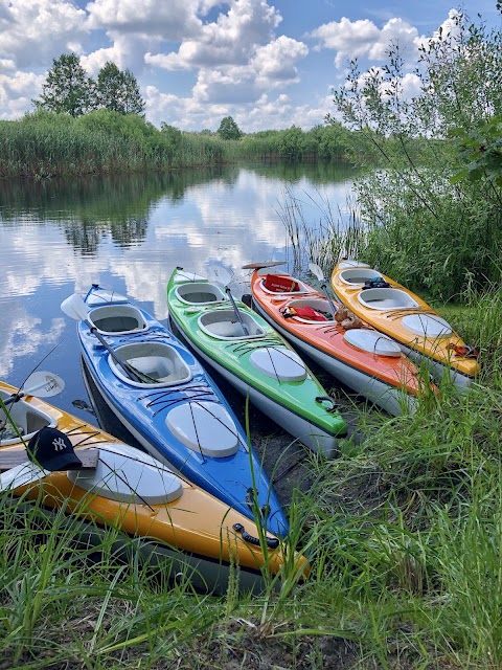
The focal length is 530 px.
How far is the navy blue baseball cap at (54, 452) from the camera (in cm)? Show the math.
Opposite edges: (26, 451), (74, 451)
Actual span ≈ 22.2 cm
Span in the image = 74 - 26 = 48 px
Depth = focal length · actual span / span in the image = 530 · 22.2 / 48 = 245.1 cm
